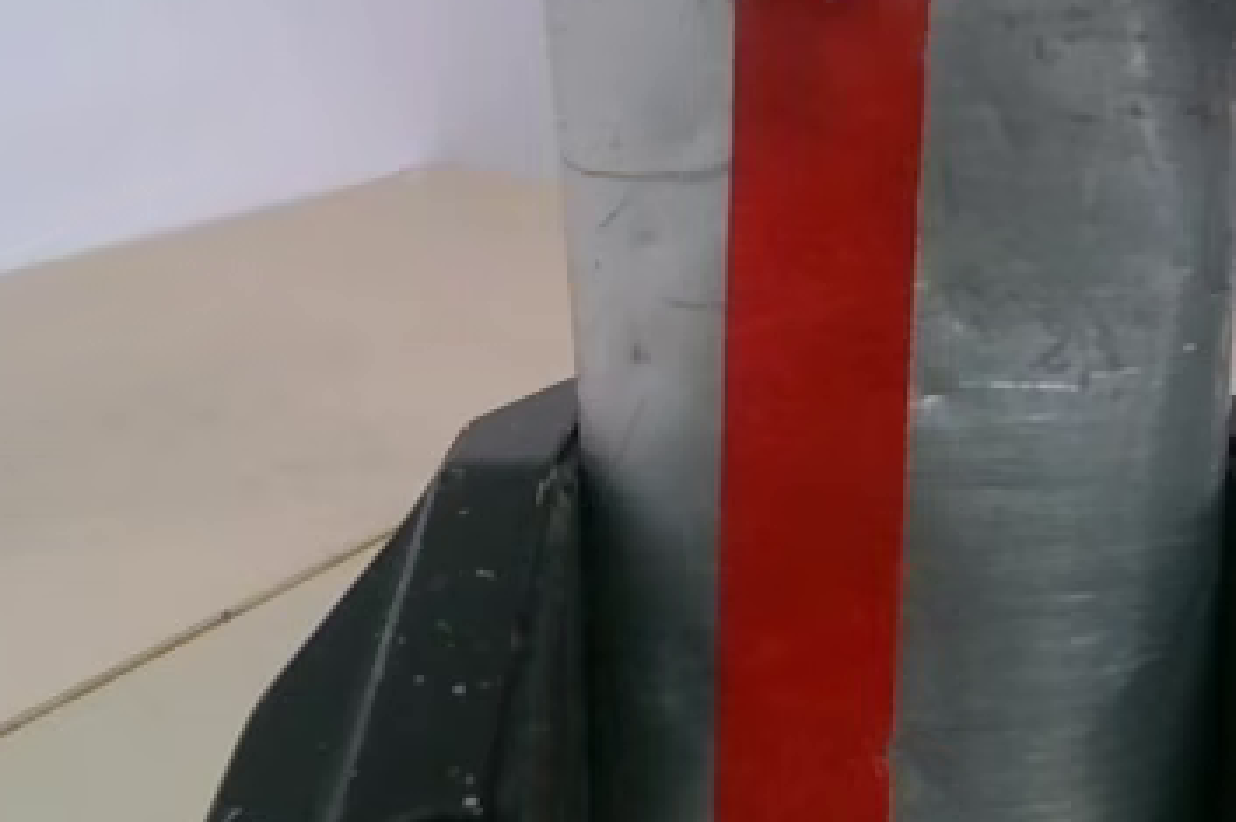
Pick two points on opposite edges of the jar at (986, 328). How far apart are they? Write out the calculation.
True size ~ 3.5 cm
Edge pixels: (575, 328), (1227, 328)
Size in the image = 1227 - 575 = 652 px
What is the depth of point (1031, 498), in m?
0.069
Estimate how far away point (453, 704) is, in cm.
6.4
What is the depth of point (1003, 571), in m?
0.069
